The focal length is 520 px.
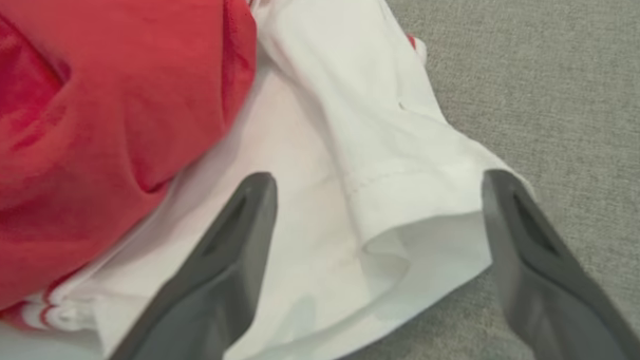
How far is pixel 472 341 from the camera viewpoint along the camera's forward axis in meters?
0.137

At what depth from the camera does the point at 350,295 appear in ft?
0.422

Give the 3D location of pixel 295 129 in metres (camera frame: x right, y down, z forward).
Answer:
(-0.007, -0.015, 0.158)

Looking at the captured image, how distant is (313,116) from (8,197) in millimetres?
79

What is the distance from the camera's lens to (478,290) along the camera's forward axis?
0.476 feet

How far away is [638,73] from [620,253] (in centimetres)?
8.8

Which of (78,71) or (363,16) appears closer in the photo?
(78,71)

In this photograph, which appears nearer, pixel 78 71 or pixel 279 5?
pixel 78 71

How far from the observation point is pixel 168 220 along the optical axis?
14.8 cm

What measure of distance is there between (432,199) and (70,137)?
82 millimetres

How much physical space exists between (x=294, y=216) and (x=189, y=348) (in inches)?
2.83

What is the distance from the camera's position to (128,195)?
0.131 metres

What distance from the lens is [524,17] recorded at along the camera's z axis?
22.8cm

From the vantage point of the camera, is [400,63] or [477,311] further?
[400,63]

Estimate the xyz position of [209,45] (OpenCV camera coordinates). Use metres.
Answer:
(-0.030, -0.037, 0.143)

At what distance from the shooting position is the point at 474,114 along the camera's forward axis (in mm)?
189

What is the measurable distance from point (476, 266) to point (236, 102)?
8.3 centimetres

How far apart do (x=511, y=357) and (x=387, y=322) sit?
0.034 m

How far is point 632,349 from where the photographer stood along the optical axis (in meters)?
0.066

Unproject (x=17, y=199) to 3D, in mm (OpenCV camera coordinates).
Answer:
(-67, 4, 122)

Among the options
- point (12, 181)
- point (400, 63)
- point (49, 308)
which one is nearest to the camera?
point (12, 181)

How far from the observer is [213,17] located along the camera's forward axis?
14.7cm

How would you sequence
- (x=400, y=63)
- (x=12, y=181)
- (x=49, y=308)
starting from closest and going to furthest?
(x=12, y=181) < (x=49, y=308) < (x=400, y=63)
